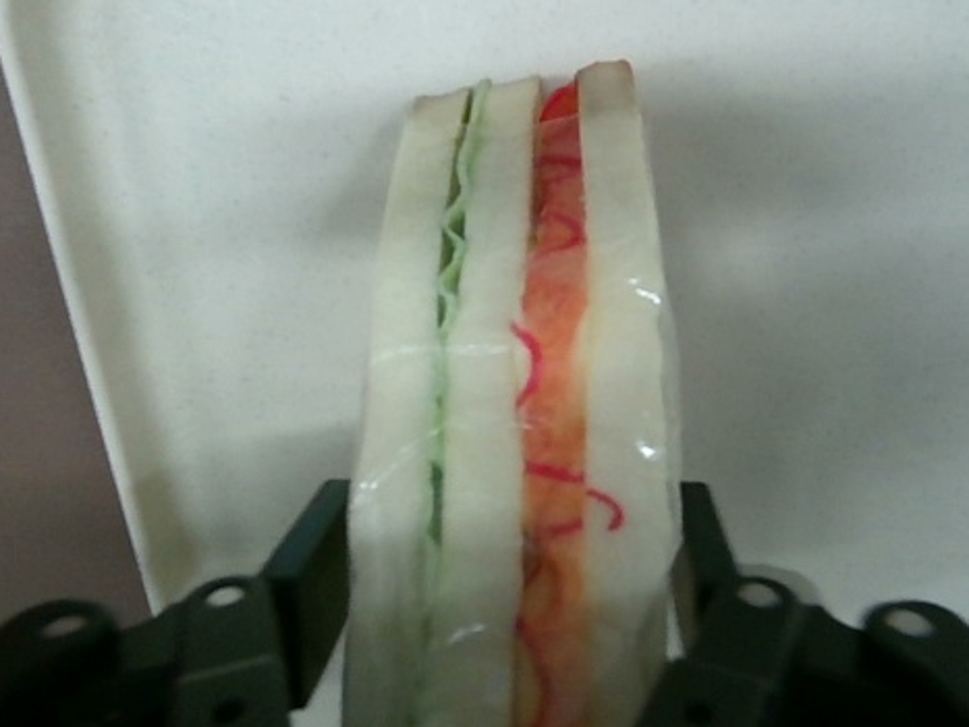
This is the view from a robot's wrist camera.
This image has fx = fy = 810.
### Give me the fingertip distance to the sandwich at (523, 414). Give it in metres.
0.054m

